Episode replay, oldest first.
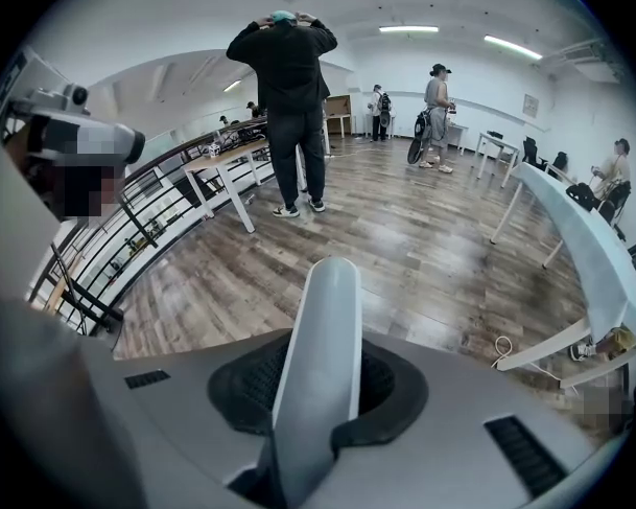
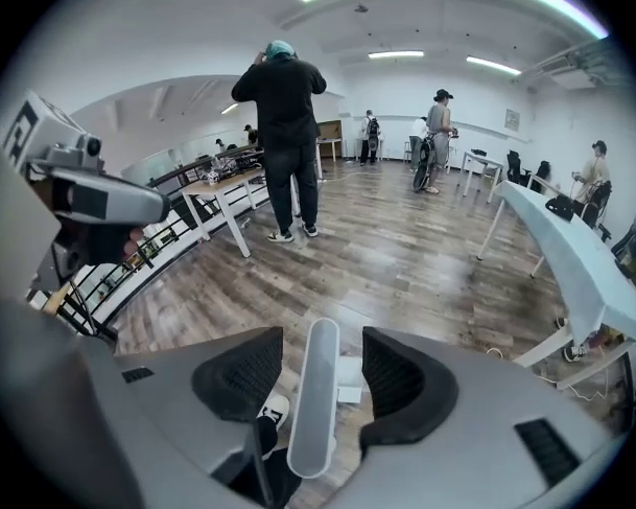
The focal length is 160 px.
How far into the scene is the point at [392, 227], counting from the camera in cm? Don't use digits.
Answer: one hundred sixty-five centimetres
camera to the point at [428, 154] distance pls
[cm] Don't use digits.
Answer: two hundred centimetres
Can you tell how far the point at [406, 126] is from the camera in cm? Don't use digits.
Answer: three hundred fifty-eight centimetres
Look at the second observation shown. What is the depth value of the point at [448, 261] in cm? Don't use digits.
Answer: one hundred eighteen centimetres
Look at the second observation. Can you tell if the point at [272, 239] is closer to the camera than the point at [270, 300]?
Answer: no
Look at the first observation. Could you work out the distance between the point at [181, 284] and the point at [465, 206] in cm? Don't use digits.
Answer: three hundred six centimetres
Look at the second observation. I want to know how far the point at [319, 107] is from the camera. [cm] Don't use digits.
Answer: four hundred forty-four centimetres
